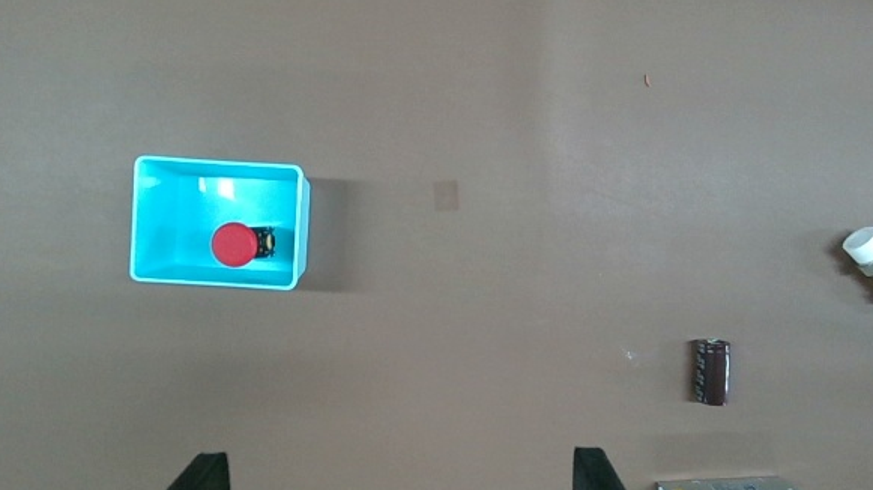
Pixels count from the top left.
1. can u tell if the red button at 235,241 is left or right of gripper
Left
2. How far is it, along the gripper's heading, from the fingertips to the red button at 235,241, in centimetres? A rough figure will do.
33 cm
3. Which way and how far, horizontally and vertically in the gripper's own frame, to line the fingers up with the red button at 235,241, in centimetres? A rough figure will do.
17 cm left and 4 cm up
